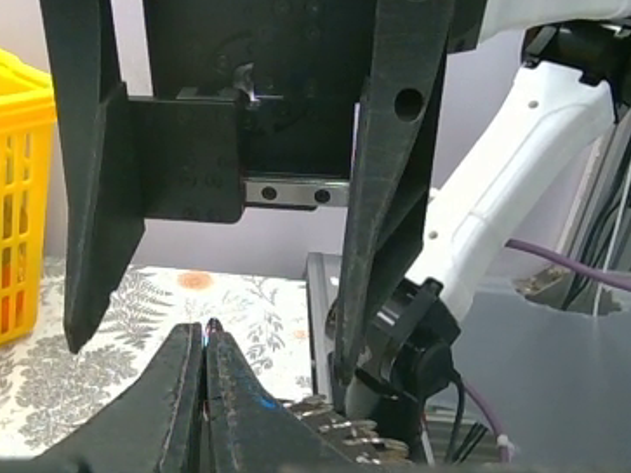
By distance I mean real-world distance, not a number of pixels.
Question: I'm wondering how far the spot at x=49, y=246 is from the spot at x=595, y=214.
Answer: 0.611 meters

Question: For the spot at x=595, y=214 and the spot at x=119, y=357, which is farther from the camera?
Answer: The spot at x=595, y=214 is the more distant one.

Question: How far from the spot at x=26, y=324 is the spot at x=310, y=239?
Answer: Around 0.346 meters, point to point.

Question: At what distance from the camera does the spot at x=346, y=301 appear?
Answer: About 0.191 meters.

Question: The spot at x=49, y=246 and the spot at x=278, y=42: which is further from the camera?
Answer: My answer is the spot at x=49, y=246.

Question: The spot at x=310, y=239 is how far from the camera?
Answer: 0.817 meters from the camera.

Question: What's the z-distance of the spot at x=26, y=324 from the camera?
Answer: I'd say 0.601 meters.

